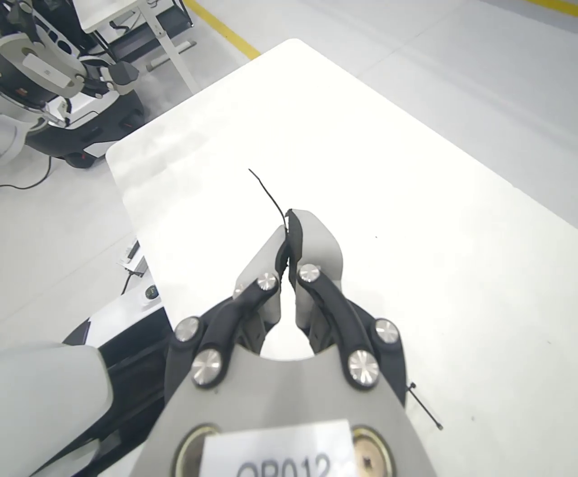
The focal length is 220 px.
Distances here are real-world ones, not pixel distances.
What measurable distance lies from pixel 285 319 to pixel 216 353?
0.887ft

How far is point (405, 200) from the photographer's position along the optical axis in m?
0.34

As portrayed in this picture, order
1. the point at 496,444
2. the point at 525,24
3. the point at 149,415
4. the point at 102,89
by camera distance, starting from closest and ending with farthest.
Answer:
1. the point at 496,444
2. the point at 102,89
3. the point at 149,415
4. the point at 525,24

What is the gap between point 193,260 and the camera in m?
0.36

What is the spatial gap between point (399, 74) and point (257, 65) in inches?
44.48

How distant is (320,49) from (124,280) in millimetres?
1915

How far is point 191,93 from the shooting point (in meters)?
1.45

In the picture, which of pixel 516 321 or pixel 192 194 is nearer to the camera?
pixel 516 321

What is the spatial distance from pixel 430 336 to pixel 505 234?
0.19m

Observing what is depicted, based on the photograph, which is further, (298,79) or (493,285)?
(298,79)

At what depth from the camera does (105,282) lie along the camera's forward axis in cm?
115.7

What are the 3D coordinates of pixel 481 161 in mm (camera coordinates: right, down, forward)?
(915, -324, 985)

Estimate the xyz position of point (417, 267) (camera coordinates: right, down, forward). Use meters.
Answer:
(0.191, 0.059, 0.308)

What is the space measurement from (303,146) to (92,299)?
4.871 ft

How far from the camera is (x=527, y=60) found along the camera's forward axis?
1.10 metres

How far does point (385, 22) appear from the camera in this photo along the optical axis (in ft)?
4.46

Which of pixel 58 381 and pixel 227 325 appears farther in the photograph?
pixel 58 381

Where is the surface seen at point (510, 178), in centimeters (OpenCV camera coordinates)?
(100.5, -22.8, 93.8)

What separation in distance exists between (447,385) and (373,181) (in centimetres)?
30.7

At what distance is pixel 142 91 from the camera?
1560 millimetres

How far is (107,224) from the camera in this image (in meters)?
1.27

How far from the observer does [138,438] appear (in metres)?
0.59

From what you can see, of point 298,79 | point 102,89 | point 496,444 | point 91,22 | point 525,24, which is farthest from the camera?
point 525,24
